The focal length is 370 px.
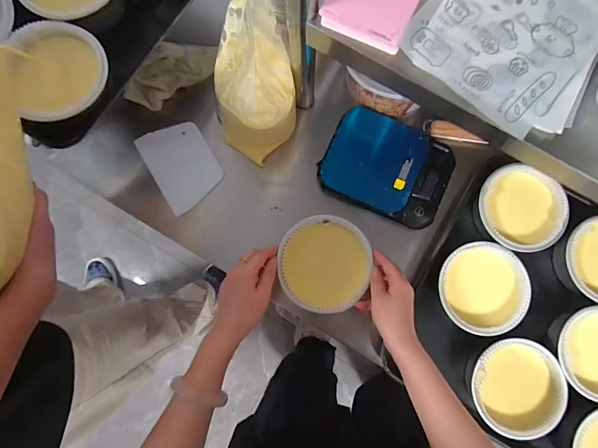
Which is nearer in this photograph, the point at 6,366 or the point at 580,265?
the point at 6,366

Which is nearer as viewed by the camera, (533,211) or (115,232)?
(533,211)

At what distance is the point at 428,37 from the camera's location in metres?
0.41

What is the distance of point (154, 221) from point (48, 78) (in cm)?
27.1

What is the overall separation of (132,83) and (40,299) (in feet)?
1.25

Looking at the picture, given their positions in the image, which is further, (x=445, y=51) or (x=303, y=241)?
(x=303, y=241)

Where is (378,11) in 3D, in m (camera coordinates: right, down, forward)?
(0.089, -0.239, 0.410)

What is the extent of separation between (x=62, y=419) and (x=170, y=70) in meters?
0.55

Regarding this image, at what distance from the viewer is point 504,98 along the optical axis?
1.305 feet

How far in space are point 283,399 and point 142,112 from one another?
0.58 m

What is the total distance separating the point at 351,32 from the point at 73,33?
0.36 meters

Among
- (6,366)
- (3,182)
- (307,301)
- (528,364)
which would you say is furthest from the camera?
(528,364)

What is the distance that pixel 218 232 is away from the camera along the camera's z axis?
2.377ft

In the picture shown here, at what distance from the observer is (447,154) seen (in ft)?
1.98

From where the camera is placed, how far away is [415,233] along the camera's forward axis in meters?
0.61

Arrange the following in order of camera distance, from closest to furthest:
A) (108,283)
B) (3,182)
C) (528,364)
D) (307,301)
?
(3,182) < (307,301) < (528,364) < (108,283)

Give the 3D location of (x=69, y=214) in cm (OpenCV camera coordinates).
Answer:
(-86.1, -3.5, 140.0)

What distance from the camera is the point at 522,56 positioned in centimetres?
40.7

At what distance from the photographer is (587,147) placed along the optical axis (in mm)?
443

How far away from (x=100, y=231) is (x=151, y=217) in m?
0.88

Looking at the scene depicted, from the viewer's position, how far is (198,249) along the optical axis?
0.71 metres

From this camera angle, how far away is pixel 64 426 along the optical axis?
51.2 cm

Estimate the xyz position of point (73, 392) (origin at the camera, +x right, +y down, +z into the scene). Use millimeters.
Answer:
(-327, 245, 541)
